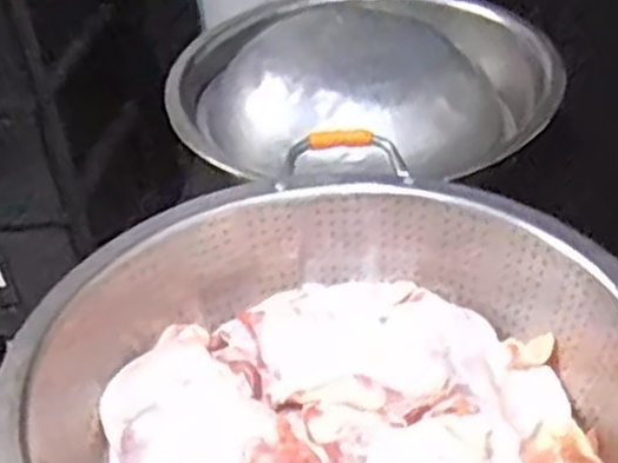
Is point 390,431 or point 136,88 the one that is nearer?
point 390,431

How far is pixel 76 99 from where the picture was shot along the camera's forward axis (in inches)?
61.49

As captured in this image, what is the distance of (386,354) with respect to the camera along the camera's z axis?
613mm

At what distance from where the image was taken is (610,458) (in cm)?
56.8

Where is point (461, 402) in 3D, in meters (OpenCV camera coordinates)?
(0.098, 0.110, 0.590)

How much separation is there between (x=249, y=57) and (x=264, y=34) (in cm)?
4.9

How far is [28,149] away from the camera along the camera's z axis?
1481mm

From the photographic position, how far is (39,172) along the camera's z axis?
1515mm

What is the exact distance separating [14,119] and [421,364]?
3.351 ft

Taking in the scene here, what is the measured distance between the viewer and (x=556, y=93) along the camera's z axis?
0.811 metres

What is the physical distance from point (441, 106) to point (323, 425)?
0.349m

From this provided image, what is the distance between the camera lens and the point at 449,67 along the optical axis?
85.0 cm

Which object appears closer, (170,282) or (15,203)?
(170,282)

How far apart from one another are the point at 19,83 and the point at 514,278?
0.973 m

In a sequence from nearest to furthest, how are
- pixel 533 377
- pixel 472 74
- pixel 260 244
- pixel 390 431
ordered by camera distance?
pixel 390 431 → pixel 533 377 → pixel 260 244 → pixel 472 74

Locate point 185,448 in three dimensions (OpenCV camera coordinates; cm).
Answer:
(-7.3, 12.9, 55.5)

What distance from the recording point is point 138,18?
156.9 cm

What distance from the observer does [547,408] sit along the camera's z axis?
606 mm

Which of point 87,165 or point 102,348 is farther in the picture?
point 87,165

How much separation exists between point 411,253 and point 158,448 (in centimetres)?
24.1

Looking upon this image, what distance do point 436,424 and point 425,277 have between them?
161 millimetres

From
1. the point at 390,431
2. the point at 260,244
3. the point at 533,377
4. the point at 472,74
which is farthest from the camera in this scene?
the point at 472,74

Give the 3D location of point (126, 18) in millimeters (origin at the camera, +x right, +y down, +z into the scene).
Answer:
(-305, -358, 1552)
